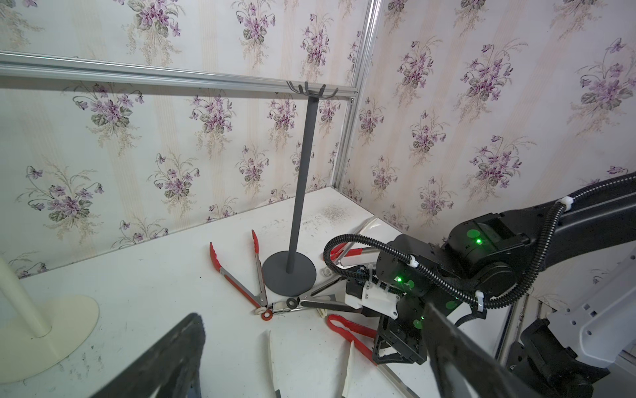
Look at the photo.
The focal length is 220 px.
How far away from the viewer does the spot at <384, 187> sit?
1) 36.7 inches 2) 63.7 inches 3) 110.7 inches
1)
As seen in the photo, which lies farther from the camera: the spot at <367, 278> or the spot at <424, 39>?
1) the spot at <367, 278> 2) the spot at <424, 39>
2)
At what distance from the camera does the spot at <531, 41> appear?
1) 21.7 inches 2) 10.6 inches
1)
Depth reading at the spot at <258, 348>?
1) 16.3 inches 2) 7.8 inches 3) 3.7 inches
1)
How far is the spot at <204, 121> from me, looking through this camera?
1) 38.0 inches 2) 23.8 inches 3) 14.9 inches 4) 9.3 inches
2)
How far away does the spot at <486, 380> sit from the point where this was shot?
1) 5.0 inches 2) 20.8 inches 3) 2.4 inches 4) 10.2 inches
3)
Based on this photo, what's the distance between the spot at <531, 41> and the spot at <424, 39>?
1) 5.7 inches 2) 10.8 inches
2)
